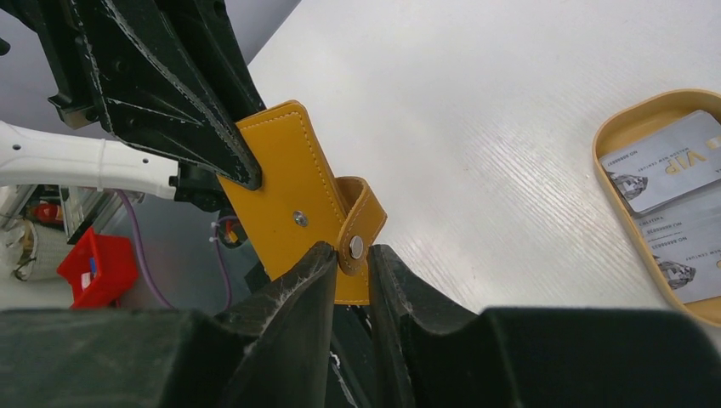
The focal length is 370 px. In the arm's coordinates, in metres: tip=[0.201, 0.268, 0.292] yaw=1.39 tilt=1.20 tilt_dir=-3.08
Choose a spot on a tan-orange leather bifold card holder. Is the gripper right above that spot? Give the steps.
Tan-orange leather bifold card holder: pixel (309, 207)
Spot straight below the gripper: (351, 247)
Gap right in the picture: about -0.027 m
Gap up in the picture: about 0.020 m
Picture right, in the arm's axes = (cos(yaw), sin(yaw)) = (cos(1.39), sin(1.39)) = (0.180, 0.984)
Picture up, in the arm's axes = (-sin(yaw), cos(yaw)) = (-0.984, 0.180)
Move = gap right * picture right + gap up * picture up = -0.027 * (0.180, 0.984) + 0.020 * (-0.984, 0.180) = (-0.025, -0.023) m
Target = tip + move = (0.201, 0.268) + (-0.025, -0.023) = (0.176, 0.245) m
Length of the move = sqrt((-0.025)^2 + (-0.023)^2) = 0.034 m
Lined up (within 0.02 m)? 0.034 >= 0.02, so no
